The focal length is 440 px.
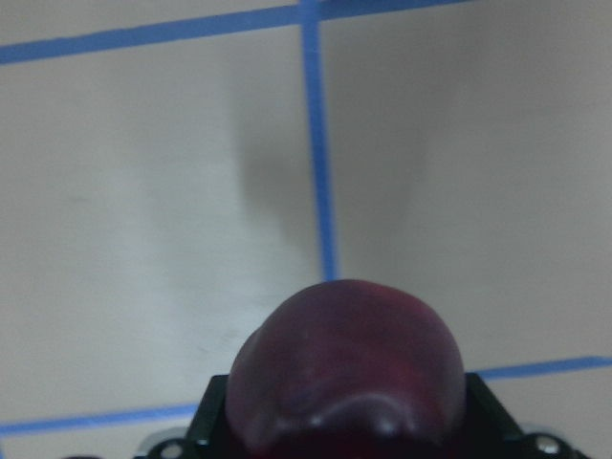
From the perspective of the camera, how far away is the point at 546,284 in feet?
0.932

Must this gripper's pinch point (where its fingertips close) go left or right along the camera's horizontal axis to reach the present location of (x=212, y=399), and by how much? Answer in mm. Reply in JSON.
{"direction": "left", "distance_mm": 41}

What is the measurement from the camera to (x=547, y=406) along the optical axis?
0.308 m

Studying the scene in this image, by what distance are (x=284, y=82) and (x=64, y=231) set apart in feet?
0.517

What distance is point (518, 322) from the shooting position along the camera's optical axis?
0.290 metres

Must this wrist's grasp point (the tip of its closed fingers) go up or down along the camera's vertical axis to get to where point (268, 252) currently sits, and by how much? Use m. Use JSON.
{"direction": "up", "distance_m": 0.044}

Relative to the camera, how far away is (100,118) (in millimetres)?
249

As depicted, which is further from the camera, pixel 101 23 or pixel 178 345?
pixel 178 345

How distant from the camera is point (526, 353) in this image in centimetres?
29.6

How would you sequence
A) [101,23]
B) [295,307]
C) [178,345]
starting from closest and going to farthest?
[295,307] < [101,23] < [178,345]

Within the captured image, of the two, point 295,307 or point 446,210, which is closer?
point 295,307

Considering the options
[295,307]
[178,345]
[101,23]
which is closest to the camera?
[295,307]

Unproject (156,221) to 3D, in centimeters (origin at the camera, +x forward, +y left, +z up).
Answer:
(26.6, 9.1, 0.6)

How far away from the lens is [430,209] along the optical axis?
0.269 m

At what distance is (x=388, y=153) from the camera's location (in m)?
0.259

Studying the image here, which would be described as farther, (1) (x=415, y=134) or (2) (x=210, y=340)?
(2) (x=210, y=340)

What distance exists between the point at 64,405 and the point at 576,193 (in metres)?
0.355

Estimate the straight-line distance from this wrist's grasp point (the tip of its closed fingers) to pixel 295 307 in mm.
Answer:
34

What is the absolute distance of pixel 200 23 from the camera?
9.37 inches

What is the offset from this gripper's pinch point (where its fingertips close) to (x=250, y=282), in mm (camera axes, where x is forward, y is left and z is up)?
(117, 49, 25)

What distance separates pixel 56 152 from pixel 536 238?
0.291 m

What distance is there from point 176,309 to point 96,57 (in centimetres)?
15.3

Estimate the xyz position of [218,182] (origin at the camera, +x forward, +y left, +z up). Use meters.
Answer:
(0.261, 0.053, 0.029)

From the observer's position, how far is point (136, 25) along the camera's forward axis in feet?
0.778

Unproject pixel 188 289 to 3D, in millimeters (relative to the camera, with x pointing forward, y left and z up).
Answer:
(278, 75, -36)

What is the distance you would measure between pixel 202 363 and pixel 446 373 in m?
0.187

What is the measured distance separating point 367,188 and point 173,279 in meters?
0.132
